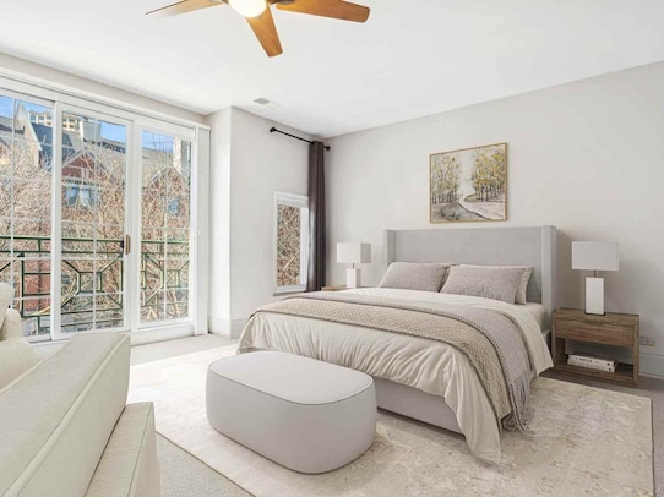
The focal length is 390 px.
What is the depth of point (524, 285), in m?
3.573
